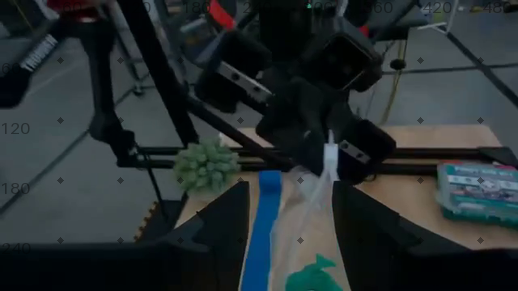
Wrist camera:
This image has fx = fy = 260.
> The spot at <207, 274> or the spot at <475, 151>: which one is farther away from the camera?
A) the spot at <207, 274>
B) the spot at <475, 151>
B)
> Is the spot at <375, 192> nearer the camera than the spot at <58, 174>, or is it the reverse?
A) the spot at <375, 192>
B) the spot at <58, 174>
A)
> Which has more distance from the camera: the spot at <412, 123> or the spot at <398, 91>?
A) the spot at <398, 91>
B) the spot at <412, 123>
A)
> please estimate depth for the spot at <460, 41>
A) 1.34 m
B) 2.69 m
B)
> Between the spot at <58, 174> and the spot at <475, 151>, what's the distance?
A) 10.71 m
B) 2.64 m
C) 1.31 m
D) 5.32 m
B)
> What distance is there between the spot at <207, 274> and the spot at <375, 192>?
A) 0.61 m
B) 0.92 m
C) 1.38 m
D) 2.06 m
A)
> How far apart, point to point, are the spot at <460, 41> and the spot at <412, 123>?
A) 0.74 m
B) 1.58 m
B)
